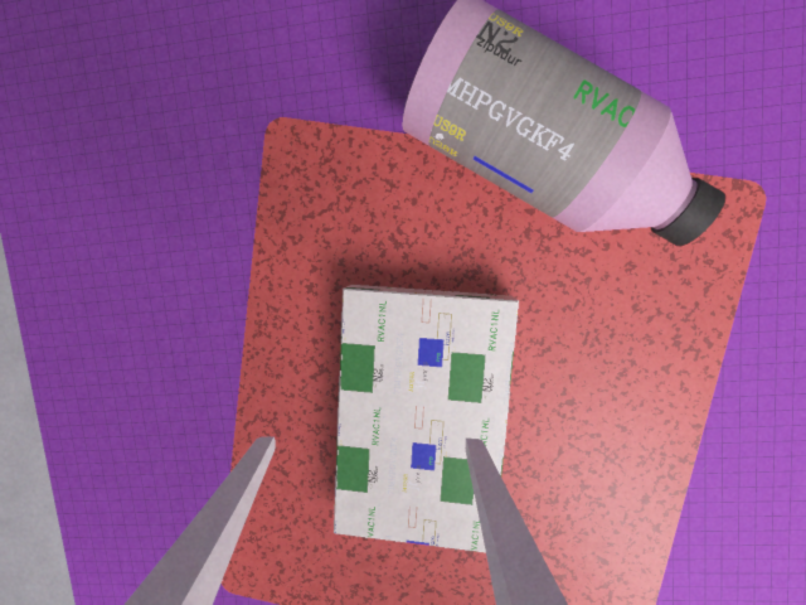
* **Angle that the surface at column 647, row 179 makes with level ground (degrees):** 36°
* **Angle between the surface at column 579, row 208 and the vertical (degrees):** 34°
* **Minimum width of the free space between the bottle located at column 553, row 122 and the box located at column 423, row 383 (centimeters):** 4.5 cm
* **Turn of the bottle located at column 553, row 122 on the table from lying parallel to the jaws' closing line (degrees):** 30°
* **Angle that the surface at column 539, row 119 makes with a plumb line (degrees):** 77°
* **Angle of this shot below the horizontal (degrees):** 80°
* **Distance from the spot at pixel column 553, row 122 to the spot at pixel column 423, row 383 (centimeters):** 14.4 cm
